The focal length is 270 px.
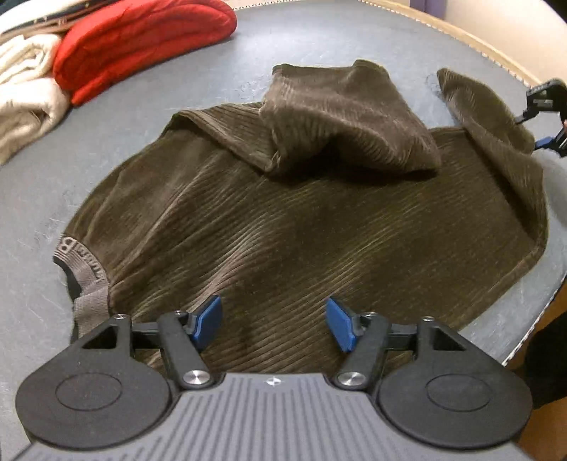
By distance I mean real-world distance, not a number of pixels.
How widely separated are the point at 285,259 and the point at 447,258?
16.7 centimetres

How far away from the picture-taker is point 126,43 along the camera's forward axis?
498 mm

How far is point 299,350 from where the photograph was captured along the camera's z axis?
0.662 ft

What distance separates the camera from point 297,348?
20.3 cm

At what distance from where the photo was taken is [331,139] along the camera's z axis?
0.786 ft

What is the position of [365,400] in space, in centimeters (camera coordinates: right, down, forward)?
(2.0, 4.0, 4.9)

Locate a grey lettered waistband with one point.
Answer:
(83, 273)

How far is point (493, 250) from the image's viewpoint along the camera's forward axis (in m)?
0.220

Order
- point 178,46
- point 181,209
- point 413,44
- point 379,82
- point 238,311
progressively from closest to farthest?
point 238,311 < point 181,209 < point 379,82 < point 413,44 < point 178,46

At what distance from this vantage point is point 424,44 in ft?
1.563

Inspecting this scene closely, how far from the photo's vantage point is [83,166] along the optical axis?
1.265ft

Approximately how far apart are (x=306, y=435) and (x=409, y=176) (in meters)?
0.303

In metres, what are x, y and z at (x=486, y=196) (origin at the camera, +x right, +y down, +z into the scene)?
(0.268, -0.046, 0.255)

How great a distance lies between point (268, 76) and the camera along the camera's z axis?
43.4cm

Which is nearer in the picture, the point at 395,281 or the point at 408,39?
the point at 395,281

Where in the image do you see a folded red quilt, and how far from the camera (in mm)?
(141,39), 513 mm

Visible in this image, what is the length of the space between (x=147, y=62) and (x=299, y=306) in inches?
31.53

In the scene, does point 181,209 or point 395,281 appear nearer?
point 395,281

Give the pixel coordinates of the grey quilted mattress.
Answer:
(42, 198)

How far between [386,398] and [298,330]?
168 mm
